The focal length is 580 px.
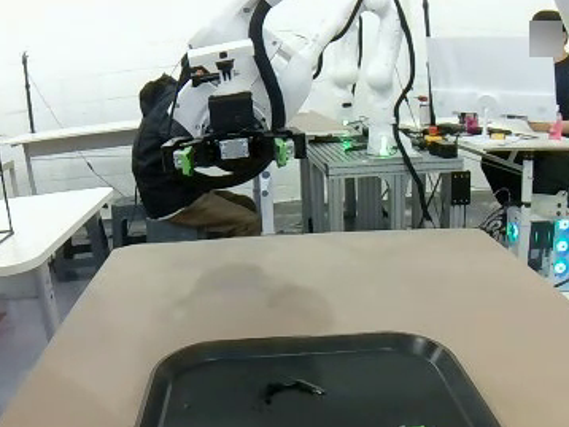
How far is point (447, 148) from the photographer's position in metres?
2.481

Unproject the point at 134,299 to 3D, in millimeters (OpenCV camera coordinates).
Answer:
(-180, 102, 668)

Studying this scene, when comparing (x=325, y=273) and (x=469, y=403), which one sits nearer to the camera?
(x=469, y=403)

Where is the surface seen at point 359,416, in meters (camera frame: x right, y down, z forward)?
(0.061, 0.155, 0.422)

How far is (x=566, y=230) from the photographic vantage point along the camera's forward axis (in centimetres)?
264.0

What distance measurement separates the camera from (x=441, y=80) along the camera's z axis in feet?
8.398

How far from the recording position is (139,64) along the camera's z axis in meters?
3.852

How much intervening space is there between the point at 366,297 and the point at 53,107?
3748mm

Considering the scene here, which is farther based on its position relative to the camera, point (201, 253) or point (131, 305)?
point (201, 253)

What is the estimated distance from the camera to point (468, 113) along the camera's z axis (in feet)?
8.286

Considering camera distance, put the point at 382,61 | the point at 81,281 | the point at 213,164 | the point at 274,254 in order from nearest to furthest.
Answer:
the point at 213,164
the point at 274,254
the point at 382,61
the point at 81,281

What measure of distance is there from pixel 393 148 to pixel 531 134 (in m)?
0.690

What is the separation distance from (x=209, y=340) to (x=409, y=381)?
20.7 cm

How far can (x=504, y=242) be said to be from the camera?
8.792ft

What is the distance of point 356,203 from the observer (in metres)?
2.625

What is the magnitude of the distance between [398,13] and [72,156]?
7.693 feet

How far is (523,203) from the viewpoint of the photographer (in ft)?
8.268
